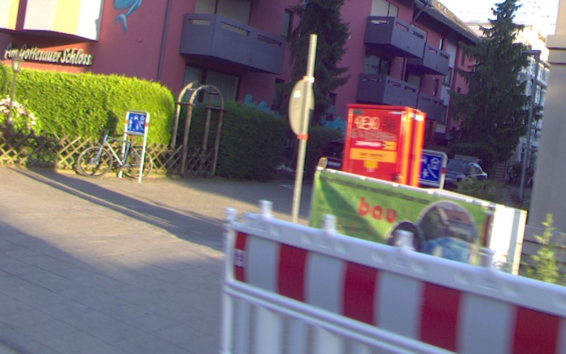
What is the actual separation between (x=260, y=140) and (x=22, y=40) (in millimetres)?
12097

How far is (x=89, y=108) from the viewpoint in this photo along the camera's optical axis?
15.6 metres

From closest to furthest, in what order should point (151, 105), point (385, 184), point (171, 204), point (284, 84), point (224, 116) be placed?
point (385, 184) < point (171, 204) < point (151, 105) < point (224, 116) < point (284, 84)

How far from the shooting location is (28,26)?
70.8 feet

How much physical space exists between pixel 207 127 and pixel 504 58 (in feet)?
81.4

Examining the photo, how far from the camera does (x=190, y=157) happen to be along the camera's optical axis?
638 inches

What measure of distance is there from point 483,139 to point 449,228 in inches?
1248

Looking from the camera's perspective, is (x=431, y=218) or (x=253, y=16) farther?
(x=253, y=16)

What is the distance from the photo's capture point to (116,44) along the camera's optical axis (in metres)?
20.8

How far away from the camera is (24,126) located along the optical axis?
48.5 ft

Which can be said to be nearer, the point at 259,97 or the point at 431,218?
the point at 431,218

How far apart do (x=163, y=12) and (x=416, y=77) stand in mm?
20134

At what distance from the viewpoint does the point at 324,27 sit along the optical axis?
72.3 ft

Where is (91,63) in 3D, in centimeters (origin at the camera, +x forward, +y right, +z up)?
(2142, -635, 372)

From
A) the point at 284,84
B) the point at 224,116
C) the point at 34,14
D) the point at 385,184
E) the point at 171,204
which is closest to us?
the point at 385,184

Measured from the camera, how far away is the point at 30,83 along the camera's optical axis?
55.9 feet

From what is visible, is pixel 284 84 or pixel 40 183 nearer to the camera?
pixel 40 183

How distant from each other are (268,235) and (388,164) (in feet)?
11.3

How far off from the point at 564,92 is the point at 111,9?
16.6 m

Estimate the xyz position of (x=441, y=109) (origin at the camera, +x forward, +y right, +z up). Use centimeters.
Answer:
(3572, 983, 401)

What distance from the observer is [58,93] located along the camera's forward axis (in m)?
16.3

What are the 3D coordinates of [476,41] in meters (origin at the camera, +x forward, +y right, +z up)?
(41.71, 14.20, 9.57)

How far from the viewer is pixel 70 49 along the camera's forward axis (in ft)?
73.5
